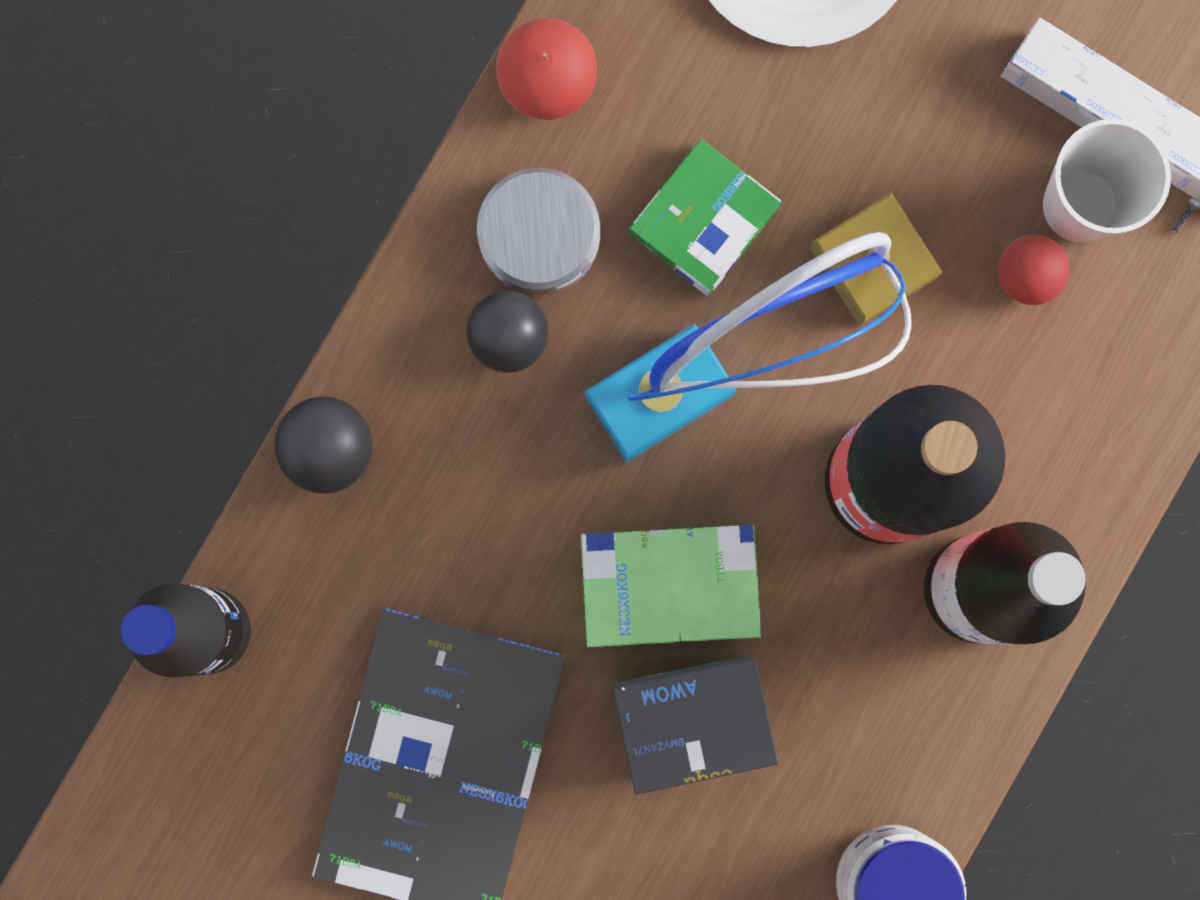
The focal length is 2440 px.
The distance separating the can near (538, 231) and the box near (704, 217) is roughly twelve centimetres.
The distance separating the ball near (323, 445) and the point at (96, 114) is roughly ninety-six centimetres.
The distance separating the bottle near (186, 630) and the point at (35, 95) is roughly one hundred eleven centimetres.
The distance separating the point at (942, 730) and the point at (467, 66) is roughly one hundred five centimetres.
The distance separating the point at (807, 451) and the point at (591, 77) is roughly thirty centimetres.
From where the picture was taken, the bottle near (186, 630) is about one hundred fifty-two centimetres away.
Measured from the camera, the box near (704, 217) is one hundred sixty-nine centimetres away.
